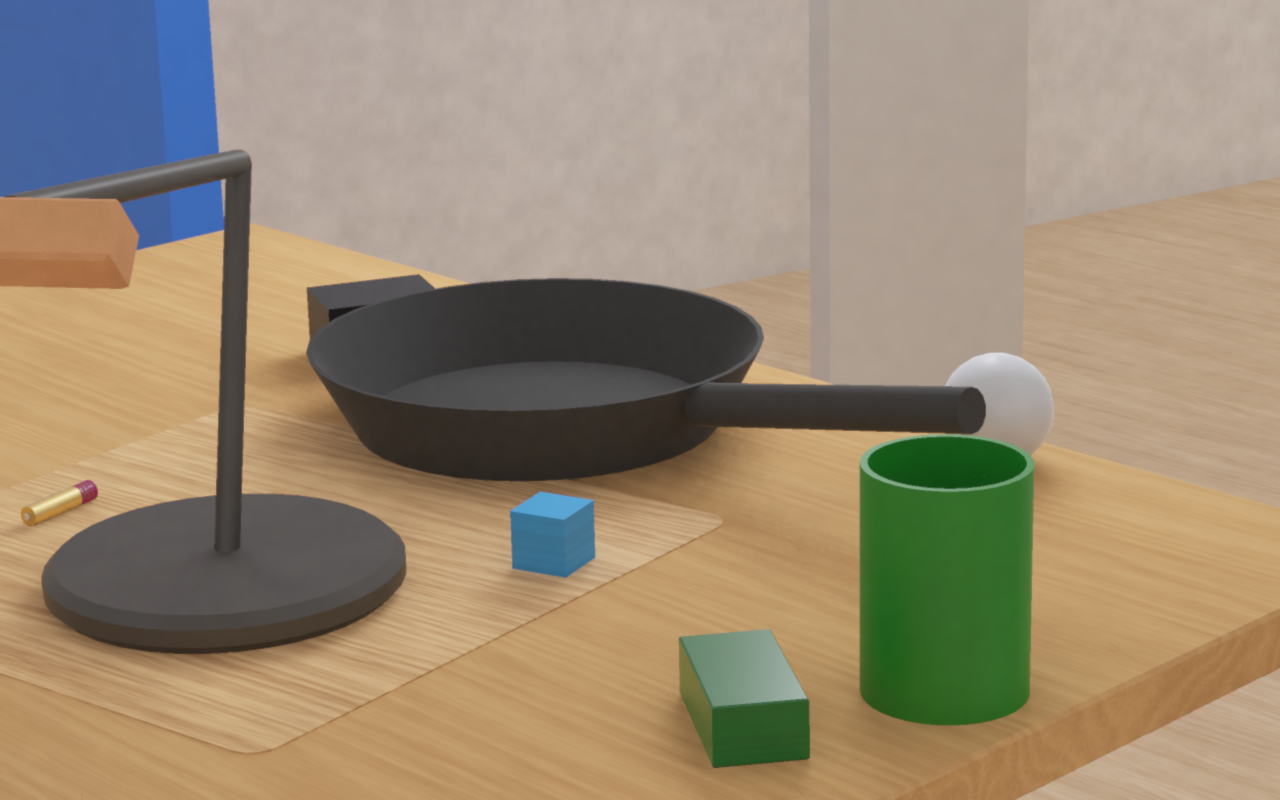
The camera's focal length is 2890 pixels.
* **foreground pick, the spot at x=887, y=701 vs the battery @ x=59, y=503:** spot at x=887, y=701
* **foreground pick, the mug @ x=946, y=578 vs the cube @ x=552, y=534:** mug
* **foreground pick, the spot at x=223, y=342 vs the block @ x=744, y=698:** block @ x=744, y=698
